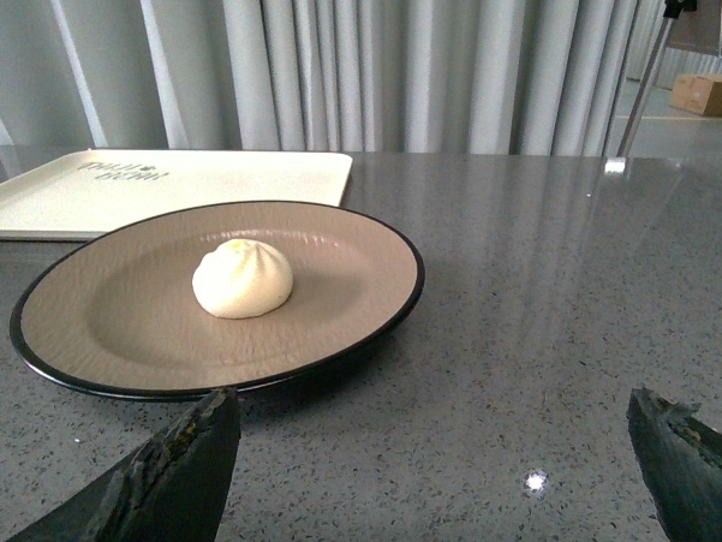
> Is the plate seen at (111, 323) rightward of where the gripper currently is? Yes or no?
no
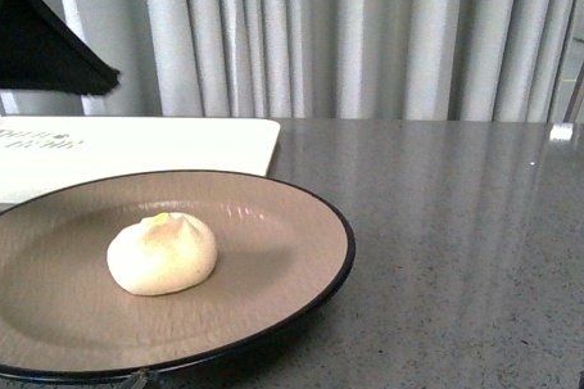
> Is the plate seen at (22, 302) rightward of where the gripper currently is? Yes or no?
no
